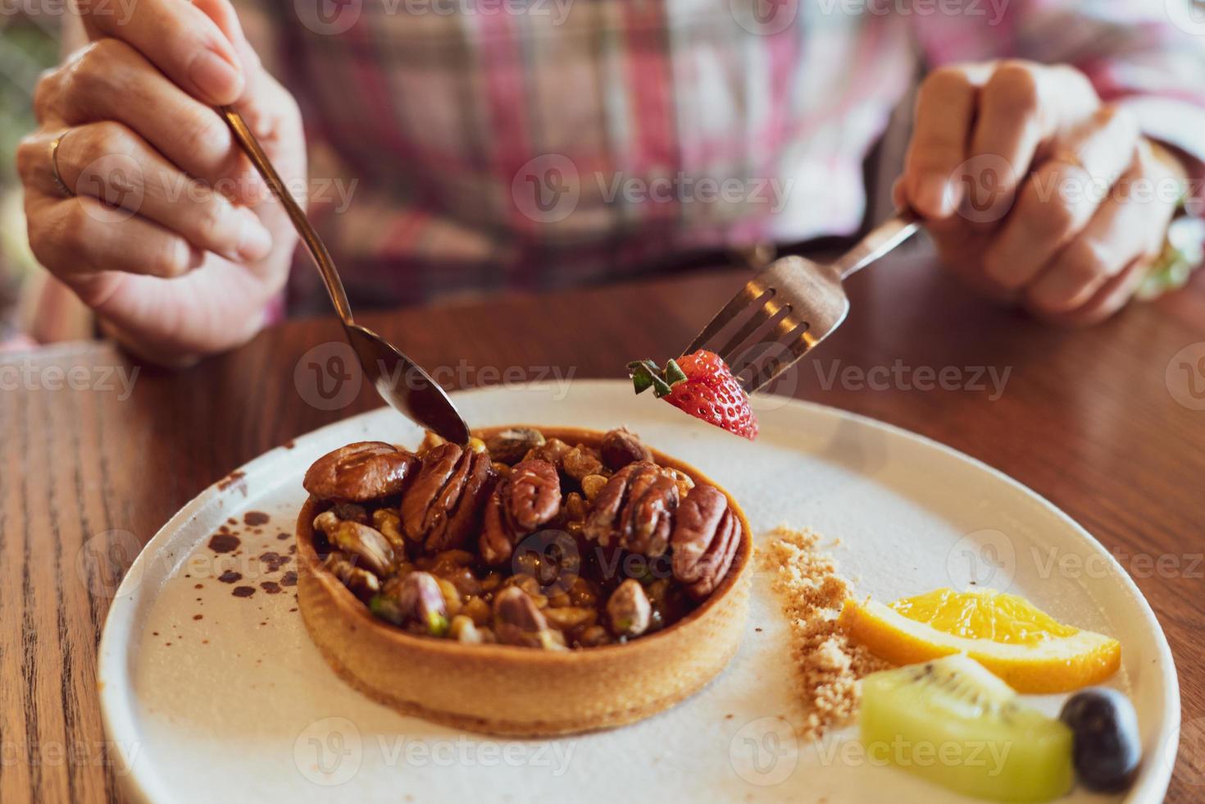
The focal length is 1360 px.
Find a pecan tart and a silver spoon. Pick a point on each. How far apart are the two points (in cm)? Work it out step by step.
Pecan tart: at (520, 578), depth ≈ 30.2 cm
Silver spoon: at (361, 338), depth ≈ 36.9 cm
Difference across the image ≈ 7.4 cm
Depth difference = 36.9 - 30.2 = 6.7 cm
Straight-line distance = √(difference across the image² + depth difference²) = √(7.4² + 6.7²) = 10.0 cm
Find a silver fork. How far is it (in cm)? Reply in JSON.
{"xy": [793, 306], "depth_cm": 38.0}
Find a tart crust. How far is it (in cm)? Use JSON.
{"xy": [513, 669], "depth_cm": 28.4}
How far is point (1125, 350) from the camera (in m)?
0.465
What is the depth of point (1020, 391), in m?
0.439
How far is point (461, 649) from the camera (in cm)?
28.4
